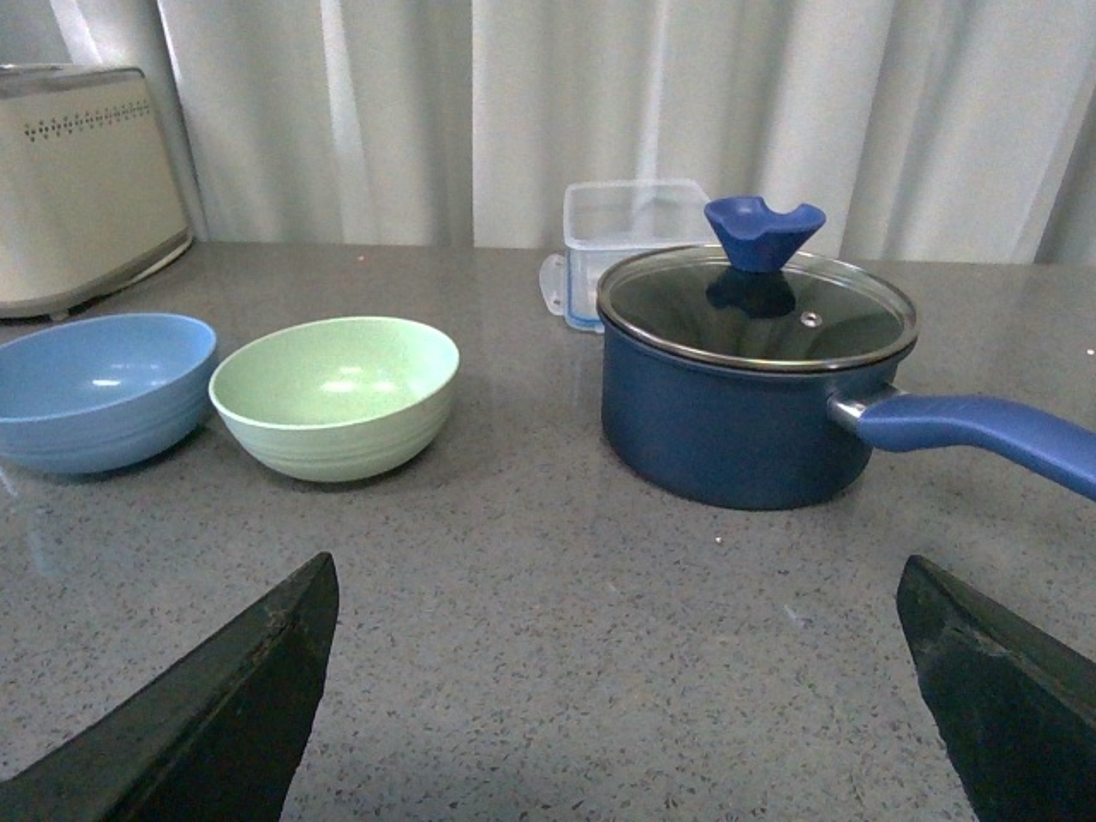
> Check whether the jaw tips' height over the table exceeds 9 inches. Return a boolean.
false
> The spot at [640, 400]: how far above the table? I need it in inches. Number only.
2.0
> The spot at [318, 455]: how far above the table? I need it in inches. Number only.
1.5
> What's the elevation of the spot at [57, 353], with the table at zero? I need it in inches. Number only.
1.7
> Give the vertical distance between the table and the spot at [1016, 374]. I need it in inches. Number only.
0.0
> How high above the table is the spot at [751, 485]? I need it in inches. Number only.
0.7
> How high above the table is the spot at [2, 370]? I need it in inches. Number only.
1.9
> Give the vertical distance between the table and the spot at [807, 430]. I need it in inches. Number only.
2.1
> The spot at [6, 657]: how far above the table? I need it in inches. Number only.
0.0
